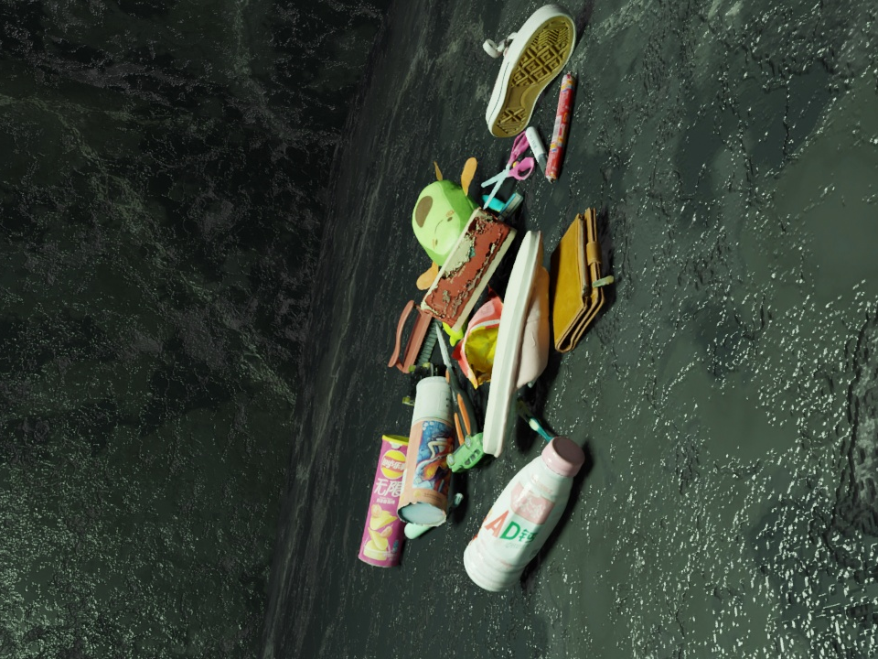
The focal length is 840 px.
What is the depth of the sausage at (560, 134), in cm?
109.6
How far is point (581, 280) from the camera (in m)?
0.913
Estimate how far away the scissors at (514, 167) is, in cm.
123.9
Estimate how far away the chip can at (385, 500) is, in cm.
141.8
